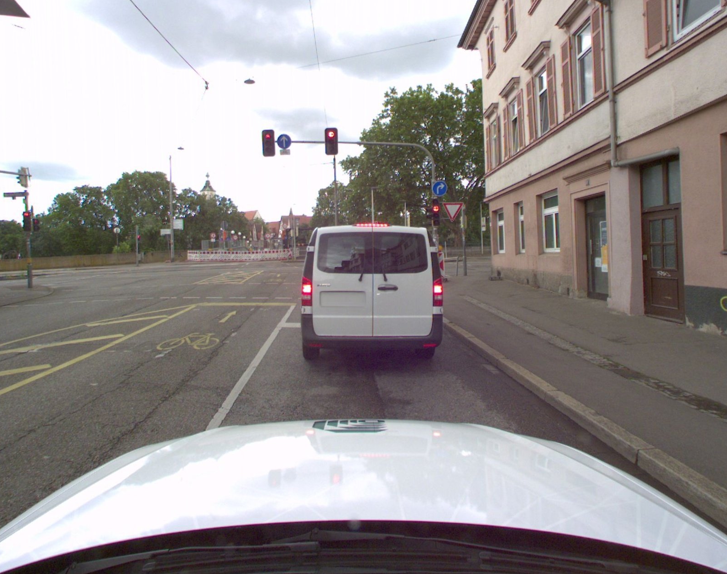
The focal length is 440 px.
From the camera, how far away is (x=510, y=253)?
17.0 m

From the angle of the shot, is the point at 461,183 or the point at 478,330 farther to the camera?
the point at 461,183

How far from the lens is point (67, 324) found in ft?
29.8

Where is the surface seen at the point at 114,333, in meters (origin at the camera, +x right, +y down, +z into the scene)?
(-4.63, 0.85, 8.06)

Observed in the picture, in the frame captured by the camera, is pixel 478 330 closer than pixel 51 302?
Yes

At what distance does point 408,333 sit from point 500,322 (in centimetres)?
368

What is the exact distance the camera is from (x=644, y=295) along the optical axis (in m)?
9.29

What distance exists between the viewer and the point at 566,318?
9199mm

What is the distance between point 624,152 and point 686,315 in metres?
3.44

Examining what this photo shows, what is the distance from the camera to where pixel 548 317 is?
9.34m

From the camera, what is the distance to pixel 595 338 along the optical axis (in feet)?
24.2

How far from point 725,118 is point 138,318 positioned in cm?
1132

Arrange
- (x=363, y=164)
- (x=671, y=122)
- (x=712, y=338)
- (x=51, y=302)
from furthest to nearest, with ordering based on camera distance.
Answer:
(x=363, y=164), (x=51, y=302), (x=671, y=122), (x=712, y=338)

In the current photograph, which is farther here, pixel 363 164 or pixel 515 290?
pixel 363 164

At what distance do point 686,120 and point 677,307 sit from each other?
3.31 m

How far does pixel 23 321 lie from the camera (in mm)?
9826

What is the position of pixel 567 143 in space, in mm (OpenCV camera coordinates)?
(5338, -3765, 11697)

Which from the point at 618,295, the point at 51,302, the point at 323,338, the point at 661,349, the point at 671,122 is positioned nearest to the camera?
the point at 323,338

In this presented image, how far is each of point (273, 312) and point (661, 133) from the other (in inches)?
340

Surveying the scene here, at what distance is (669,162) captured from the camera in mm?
8381

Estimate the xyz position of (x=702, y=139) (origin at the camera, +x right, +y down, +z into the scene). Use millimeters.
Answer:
(5475, -2380, 7285)

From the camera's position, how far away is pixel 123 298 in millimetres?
13627

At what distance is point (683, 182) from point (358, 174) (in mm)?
38576
